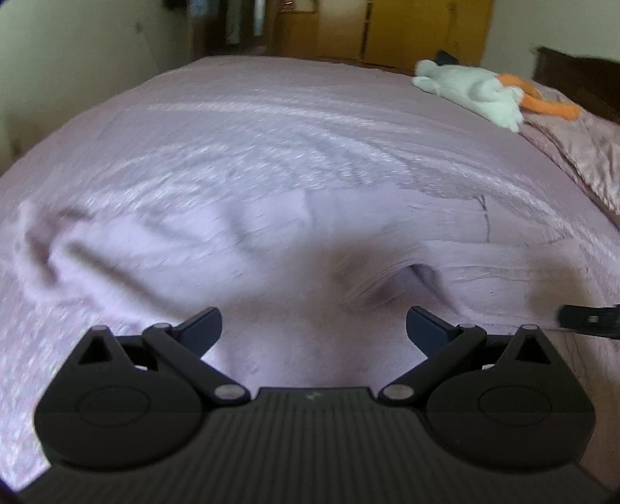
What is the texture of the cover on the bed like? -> Shiny, with a woven-looking pattern
What's the extra depth of the bed at pixel [271, 116] beyond the pale pink garment at pixel [271, 240]? Use cm. Tell me briefly. -> Approximately 24.4 cm.
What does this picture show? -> A black gripper is held over a bed with a pale pink garment spread out on its shiny, pinkish cover.
What depth does the camera see the point at [70, 268] at? Use cm. Tell me briefly. -> Approximately 20.6 cm.
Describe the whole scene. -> A pale pink garment with long sleeves lies on a bed with a shiny pinkish-lilac cover, in front of a black two-fingered gripper. A white plush toy with orange parts lies near the far right side of the bed, by a dark headboard. Pale walls and yellow-brown furniture or doors can be seen in the background.
